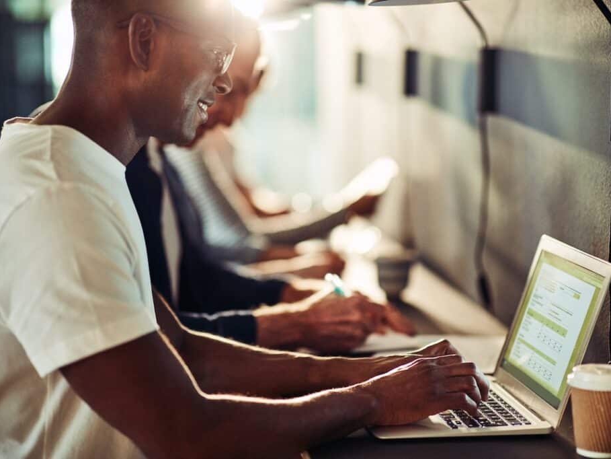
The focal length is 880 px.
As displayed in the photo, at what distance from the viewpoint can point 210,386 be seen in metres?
1.41

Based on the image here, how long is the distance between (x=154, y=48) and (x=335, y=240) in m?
2.16

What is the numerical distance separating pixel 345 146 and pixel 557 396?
3.15m

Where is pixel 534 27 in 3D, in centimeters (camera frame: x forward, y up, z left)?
(168, 39, -44)

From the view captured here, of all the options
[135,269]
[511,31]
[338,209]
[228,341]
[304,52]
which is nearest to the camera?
[135,269]

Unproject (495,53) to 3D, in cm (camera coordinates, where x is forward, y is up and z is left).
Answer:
(194, 39, -42)

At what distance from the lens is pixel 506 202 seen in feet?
6.35

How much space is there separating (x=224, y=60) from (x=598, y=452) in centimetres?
67

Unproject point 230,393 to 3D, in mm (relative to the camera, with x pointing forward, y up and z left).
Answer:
(1412, -263, 121)

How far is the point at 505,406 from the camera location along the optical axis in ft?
4.17

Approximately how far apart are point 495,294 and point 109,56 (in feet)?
4.14

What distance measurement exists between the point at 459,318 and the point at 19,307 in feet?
4.33

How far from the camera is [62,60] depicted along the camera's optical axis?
27.2ft

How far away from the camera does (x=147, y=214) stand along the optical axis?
183 cm

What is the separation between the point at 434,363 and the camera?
120 centimetres

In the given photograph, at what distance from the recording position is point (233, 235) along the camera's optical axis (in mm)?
2966

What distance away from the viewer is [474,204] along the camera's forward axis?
87.0 inches

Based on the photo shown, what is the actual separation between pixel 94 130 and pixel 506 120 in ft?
3.63

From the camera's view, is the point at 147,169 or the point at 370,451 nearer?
the point at 370,451

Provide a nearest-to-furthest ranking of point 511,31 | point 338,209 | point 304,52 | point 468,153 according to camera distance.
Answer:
point 511,31 → point 468,153 → point 338,209 → point 304,52

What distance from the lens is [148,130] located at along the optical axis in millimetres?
1095

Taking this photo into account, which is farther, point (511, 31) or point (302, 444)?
point (511, 31)
